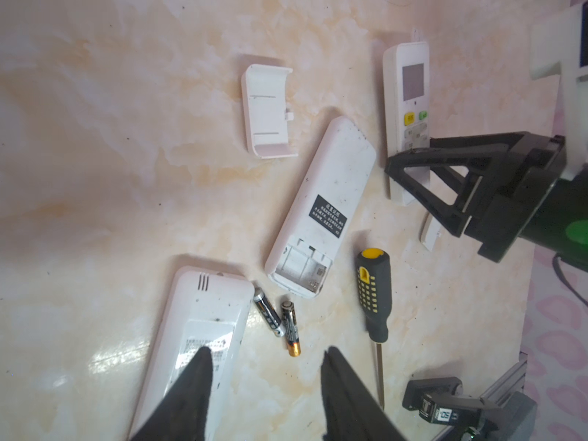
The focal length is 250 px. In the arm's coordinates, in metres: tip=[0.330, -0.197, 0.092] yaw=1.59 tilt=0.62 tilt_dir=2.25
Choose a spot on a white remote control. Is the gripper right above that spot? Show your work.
White remote control: pixel (407, 58)
Going straight down, the gripper lands at: (209, 298)
Error right in the image ≈ 0.170 m
Error up in the image ≈ 0.167 m
Image right, in the arm's axes = (cos(yaw), sin(yaw)) = (cos(1.59), sin(1.59)) = (-0.019, 1.000)
Image up, in the arm's axes = (-sin(yaw), cos(yaw)) = (-1.000, -0.019)
Move = error right × image right + error up × image up = 0.170 × (-0.019, 1.000) + 0.167 × (-1.000, -0.019) = (-0.170, 0.167) m
Target = tip + move = (0.330, -0.197) + (-0.170, 0.167) = (0.160, -0.030) m
Length of the move = √((-0.170)² + 0.167²) = 0.238 m
Lined up (within 0.02 m)? 0.238 ≥ 0.02, so no
